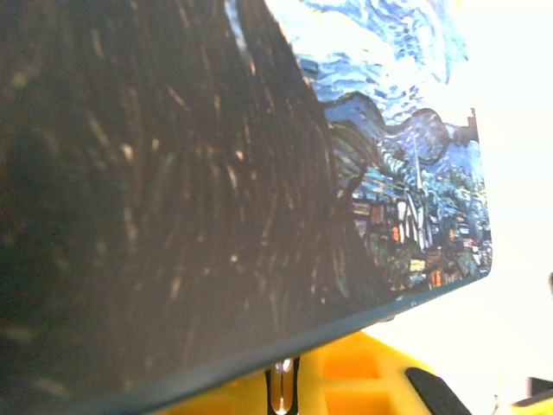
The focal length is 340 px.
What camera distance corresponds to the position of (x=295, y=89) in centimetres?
6.3

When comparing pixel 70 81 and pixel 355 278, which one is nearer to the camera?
pixel 70 81

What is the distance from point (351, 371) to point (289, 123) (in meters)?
0.05

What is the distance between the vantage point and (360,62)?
0.08m

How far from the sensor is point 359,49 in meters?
0.08

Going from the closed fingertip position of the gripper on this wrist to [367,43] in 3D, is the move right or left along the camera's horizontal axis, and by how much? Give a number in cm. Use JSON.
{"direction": "right", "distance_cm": 2.0}

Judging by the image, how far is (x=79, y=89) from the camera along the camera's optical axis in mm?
41

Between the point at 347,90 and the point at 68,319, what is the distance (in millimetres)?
66

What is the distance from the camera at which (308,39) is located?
0.215ft

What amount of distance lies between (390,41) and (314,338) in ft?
0.25

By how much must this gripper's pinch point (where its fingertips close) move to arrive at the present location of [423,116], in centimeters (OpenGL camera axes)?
(4.1, 6.1, -0.5)

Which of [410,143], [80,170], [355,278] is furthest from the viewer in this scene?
[410,143]

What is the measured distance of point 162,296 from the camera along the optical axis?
0.141 ft

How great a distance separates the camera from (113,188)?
41mm

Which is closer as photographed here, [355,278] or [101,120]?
[101,120]

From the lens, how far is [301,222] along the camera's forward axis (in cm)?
6.1

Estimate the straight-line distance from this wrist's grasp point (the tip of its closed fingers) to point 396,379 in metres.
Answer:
0.04

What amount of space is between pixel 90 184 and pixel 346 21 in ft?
0.21

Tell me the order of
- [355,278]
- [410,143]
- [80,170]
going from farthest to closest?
[410,143] > [355,278] > [80,170]

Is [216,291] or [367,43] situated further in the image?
[367,43]

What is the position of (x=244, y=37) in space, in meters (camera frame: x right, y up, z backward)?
(-0.005, 0.028, -0.055)

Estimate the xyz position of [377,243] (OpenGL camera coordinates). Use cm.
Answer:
(2.3, -0.8, -7.7)

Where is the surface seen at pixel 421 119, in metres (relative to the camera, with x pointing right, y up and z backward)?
(0.042, 0.025, -0.098)

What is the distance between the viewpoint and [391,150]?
3.36 inches

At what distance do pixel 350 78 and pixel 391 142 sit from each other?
0.067ft

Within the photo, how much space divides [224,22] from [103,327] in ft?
0.15
